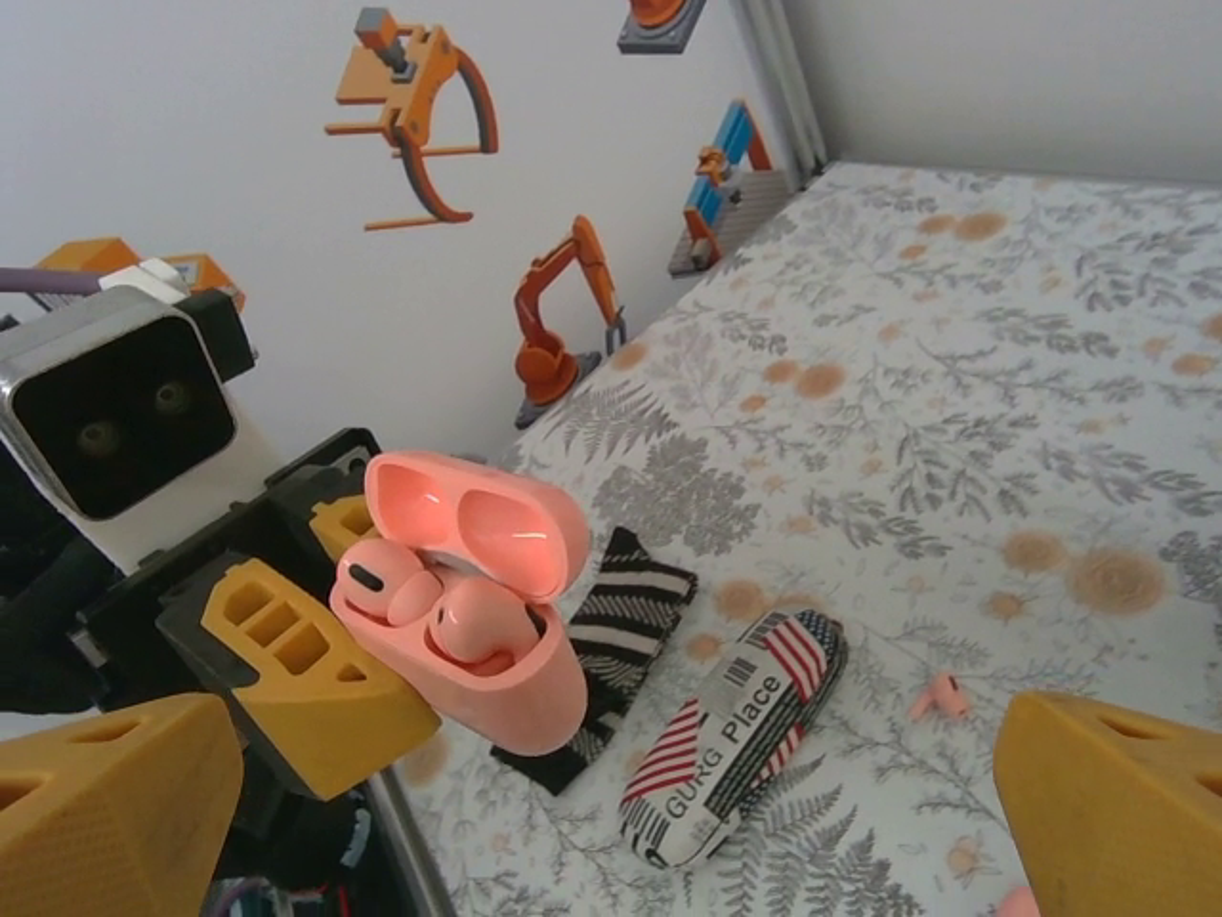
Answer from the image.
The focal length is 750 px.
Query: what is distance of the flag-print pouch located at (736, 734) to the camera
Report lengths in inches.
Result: 15.4 in
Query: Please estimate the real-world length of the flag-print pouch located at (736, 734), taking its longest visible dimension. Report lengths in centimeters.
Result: 16.0 cm
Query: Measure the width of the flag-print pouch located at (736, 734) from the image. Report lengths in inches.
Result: 2.4 in
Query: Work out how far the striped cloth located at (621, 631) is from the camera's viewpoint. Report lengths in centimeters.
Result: 49.9 cm
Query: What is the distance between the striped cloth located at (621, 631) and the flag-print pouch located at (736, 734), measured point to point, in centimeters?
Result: 12.7 cm
